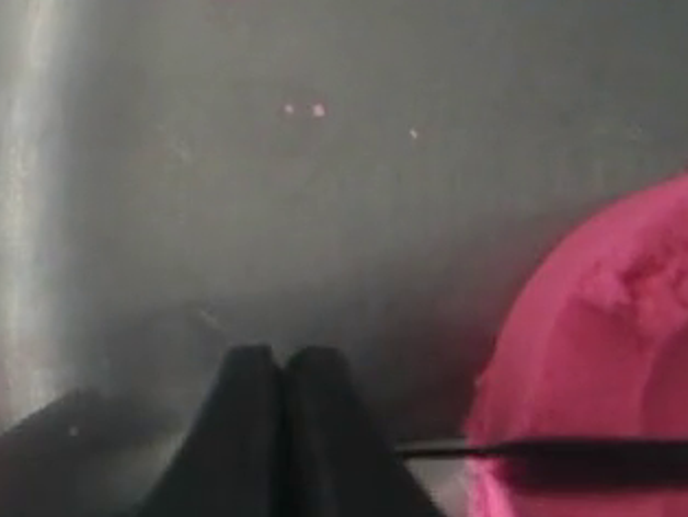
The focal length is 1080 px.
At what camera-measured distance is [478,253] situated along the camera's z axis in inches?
5.68

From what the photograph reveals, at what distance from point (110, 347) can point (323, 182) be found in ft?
0.116

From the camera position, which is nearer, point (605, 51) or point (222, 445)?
point (222, 445)

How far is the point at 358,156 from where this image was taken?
14.6 centimetres

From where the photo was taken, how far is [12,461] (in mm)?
139

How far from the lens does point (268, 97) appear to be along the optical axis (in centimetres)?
14.7

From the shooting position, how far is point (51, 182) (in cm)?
14.4

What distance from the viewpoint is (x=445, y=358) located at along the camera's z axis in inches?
5.59

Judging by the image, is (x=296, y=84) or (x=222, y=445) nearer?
(x=222, y=445)

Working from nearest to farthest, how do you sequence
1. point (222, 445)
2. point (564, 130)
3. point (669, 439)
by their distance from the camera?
point (222, 445) < point (669, 439) < point (564, 130)

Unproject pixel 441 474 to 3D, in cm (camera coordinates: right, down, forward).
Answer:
(1.2, 2.6, 13.9)

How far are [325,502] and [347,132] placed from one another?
0.228 ft

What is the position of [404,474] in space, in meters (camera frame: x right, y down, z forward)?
(0.005, 0.018, 0.092)

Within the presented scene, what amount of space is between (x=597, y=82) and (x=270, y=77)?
0.044m

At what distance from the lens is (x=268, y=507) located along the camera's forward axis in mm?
87

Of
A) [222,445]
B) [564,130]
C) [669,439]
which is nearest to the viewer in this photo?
[222,445]

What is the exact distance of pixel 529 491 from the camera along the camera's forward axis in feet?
0.416

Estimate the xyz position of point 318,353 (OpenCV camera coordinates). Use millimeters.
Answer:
(-3, 10, 115)

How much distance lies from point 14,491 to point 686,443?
0.081m

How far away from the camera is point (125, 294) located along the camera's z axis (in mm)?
142

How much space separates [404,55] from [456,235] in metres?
0.026

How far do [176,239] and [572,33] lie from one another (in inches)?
2.40

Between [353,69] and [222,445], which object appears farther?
[353,69]
